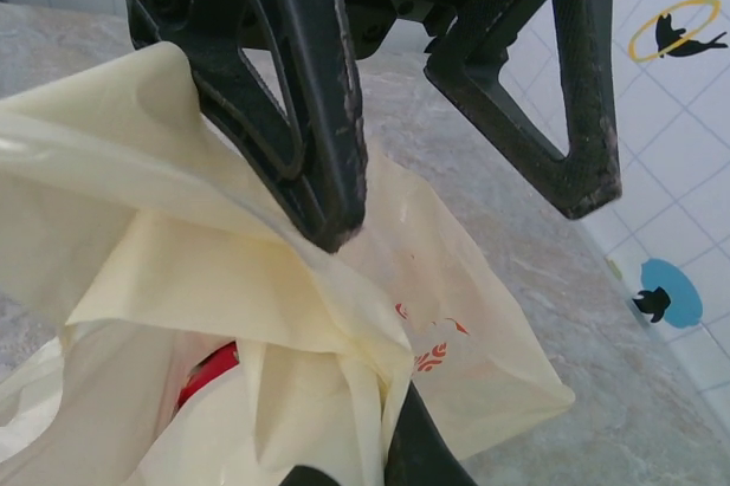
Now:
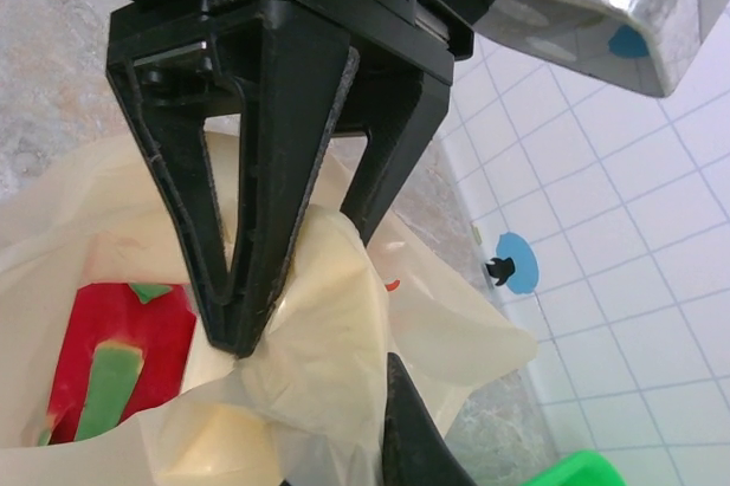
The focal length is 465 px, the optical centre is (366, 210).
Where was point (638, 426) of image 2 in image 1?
out of view
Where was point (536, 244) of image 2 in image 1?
[688, 266]
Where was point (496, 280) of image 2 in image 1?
[650, 316]
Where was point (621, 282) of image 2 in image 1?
out of view
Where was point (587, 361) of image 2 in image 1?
out of view
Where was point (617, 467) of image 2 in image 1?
out of view
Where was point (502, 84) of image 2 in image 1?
hidden
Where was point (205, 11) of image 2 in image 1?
moved
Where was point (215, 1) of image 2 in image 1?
moved
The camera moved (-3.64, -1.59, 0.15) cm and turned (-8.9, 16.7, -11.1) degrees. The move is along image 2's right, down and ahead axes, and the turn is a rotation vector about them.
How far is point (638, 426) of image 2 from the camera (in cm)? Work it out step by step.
In image 1: out of view, so can't triangulate
Estimated depth ≈ 52.8 cm
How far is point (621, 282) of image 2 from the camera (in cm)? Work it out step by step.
In image 1: out of view, so can't triangulate
Estimated depth ≈ 55.0 cm
